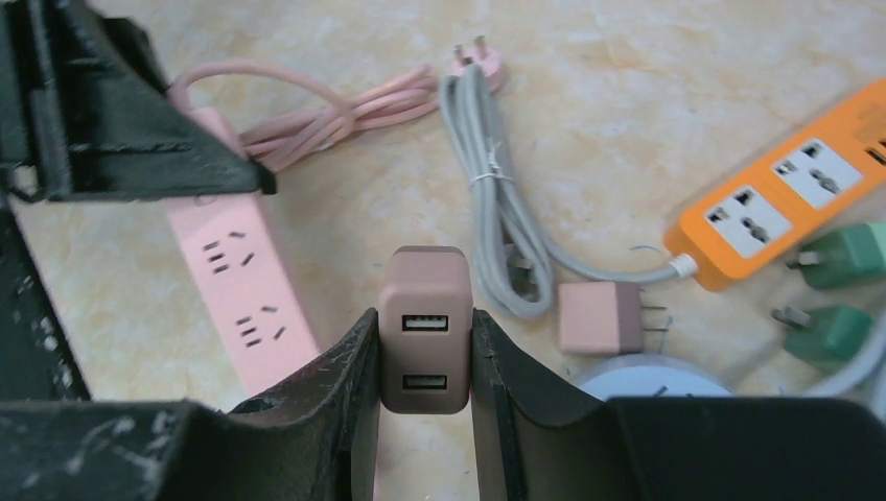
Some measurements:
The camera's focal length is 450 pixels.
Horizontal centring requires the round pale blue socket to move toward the left.
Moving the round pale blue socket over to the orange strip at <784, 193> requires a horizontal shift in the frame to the right.
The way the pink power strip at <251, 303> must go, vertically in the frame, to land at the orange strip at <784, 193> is up.
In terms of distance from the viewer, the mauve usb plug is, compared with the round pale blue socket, closer.
